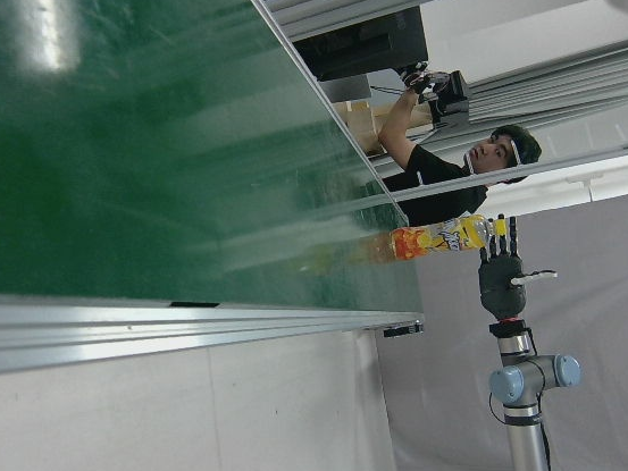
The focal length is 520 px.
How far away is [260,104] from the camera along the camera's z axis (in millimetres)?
379

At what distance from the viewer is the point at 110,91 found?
0.201 metres

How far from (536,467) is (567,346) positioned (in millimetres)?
548

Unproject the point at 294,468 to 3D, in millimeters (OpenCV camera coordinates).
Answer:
(-32, 387, 862)

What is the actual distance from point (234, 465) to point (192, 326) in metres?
0.508

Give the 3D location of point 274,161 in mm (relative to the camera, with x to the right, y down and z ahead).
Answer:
(-29, -54, 388)

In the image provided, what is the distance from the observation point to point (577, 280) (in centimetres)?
159.6

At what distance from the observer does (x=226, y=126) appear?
0.309m

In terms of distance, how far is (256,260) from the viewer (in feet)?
1.046

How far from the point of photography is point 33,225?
15.5cm

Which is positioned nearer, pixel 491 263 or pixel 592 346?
pixel 491 263

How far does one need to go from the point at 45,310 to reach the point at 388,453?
1640mm

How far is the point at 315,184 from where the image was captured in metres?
0.501

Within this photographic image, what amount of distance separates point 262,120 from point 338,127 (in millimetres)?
339

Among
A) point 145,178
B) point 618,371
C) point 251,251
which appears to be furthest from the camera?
point 618,371

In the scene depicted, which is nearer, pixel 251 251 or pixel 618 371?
pixel 251 251

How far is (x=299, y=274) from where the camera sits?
15.83 inches

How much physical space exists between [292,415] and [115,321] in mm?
759

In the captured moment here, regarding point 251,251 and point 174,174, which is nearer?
point 174,174

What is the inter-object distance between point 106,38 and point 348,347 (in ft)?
4.030

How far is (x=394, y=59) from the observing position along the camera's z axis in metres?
1.342

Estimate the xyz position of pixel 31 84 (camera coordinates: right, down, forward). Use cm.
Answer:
(-8.7, -4.7, 16.3)

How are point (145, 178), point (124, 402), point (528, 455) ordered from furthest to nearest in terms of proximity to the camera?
point (528, 455) → point (124, 402) → point (145, 178)
